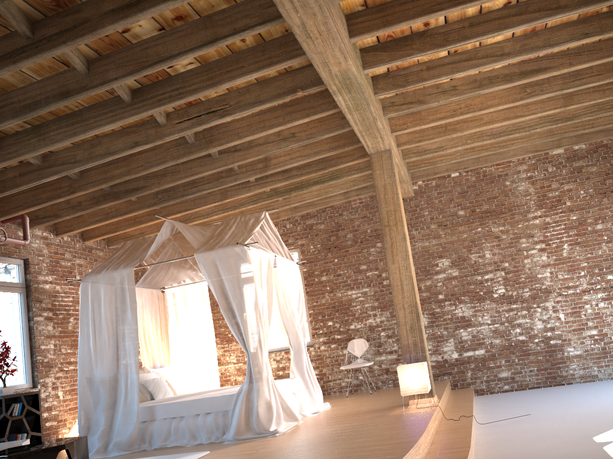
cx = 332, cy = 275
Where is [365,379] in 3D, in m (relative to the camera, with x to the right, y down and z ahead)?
(0.56, 1.78, 8.98)

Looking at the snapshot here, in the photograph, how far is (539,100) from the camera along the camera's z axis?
22.6 feet

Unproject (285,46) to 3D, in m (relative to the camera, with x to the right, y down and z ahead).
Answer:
(-0.43, -2.03, 4.67)

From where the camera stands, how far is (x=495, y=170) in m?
8.74

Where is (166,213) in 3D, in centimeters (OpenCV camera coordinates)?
(-259, -96, 820)

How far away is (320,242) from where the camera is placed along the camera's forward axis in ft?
30.9

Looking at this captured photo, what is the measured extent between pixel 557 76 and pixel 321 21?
149 inches

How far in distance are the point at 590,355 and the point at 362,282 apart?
3.77 m

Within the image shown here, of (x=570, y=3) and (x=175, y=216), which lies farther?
(x=175, y=216)

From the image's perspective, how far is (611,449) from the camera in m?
4.18

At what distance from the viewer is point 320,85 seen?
519 centimetres

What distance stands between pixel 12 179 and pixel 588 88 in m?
7.10

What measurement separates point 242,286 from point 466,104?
355 centimetres

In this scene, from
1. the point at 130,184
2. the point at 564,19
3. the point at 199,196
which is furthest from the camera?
the point at 199,196

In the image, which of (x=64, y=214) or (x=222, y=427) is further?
(x=64, y=214)

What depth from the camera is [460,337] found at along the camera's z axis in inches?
340

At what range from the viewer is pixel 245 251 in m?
5.91

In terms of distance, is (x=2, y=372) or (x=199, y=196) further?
(x=199, y=196)

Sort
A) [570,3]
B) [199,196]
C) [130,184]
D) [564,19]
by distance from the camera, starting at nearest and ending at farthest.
[570,3] → [564,19] → [130,184] → [199,196]

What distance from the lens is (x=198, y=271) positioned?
782cm

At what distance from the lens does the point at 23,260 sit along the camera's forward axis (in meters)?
7.40

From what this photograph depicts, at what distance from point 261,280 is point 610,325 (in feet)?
17.9

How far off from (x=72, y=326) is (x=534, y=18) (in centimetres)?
728
